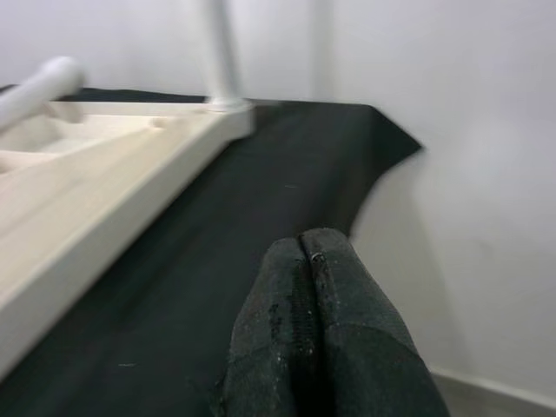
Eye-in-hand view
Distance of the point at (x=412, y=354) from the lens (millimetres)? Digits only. 58
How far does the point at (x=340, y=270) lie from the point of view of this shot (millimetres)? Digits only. 73
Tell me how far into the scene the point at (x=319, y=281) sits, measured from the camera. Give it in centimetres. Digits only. 7.2
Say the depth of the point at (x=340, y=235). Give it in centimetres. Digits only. 9.1
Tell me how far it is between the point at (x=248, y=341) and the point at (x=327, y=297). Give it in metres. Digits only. 0.017
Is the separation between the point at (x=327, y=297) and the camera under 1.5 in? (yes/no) no
